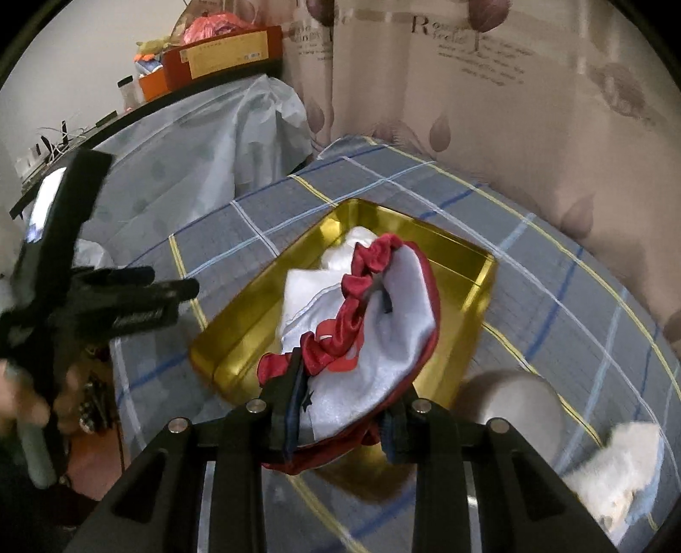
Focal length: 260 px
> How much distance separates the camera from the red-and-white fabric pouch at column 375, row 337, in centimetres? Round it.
9 centimetres or so.
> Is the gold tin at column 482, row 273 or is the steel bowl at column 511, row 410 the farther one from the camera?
The more distant is the gold tin.
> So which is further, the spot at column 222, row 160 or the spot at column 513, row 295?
That's the spot at column 222, row 160.
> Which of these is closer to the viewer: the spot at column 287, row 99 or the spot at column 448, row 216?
Looks like the spot at column 448, row 216.
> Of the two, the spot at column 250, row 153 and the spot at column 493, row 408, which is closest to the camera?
It looks like the spot at column 493, row 408 is nearer.
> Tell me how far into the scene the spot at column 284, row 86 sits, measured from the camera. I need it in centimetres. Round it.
About 64 centimetres.
